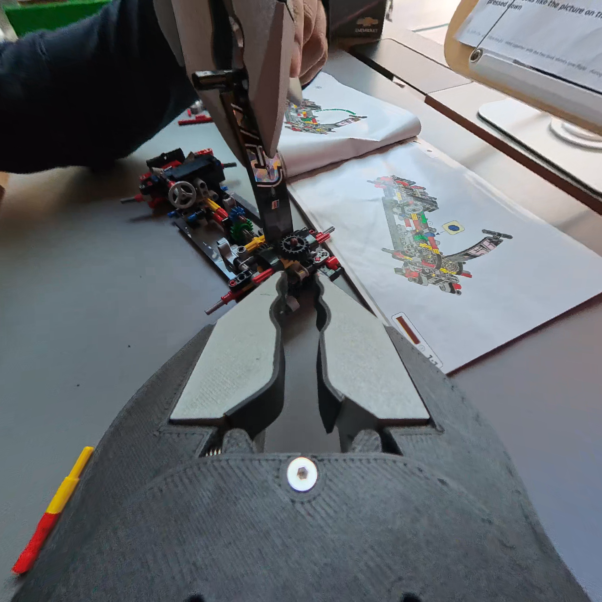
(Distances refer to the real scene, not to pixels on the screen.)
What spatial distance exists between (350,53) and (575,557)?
71.8 centimetres

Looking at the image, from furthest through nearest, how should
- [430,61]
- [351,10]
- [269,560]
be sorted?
1. [351,10]
2. [430,61]
3. [269,560]

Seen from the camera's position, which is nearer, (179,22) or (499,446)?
(499,446)

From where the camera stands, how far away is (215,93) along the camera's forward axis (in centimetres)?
13.6

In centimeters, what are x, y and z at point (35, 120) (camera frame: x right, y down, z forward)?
(-25.9, -17.6, 24.7)

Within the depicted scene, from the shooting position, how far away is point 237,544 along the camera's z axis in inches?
1.62

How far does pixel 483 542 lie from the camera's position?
4.2 centimetres

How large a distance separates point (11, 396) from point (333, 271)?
243 mm

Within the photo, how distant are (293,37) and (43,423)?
0.274m

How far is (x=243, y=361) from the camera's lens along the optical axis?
8.0 cm

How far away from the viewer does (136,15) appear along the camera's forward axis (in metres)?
0.207

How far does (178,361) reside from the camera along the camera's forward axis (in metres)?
0.080

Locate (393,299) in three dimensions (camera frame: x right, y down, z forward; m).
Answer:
(0.073, -0.001, 0.200)

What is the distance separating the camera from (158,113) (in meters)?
0.261

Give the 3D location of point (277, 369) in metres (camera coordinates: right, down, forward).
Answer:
(-0.007, 0.021, 0.077)

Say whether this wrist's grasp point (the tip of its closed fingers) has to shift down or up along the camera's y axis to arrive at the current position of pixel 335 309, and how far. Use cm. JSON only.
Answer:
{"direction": "down", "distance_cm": 1.7}

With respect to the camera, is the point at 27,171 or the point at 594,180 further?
the point at 27,171

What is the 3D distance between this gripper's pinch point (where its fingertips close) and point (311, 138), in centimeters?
21.2

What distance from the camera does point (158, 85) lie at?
239 millimetres

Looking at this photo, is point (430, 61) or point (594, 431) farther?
point (430, 61)

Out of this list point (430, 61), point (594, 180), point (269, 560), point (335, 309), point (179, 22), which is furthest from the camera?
point (430, 61)

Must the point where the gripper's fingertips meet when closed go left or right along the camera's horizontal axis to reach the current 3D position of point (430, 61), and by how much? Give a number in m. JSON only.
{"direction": "right", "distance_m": 0.233}

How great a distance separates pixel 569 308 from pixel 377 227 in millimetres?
156

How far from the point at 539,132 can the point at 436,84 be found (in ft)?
0.609

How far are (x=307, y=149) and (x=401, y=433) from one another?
0.294 m

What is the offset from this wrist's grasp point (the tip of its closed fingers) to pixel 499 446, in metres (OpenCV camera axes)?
(0.046, 0.048, -0.094)

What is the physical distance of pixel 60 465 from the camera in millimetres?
152
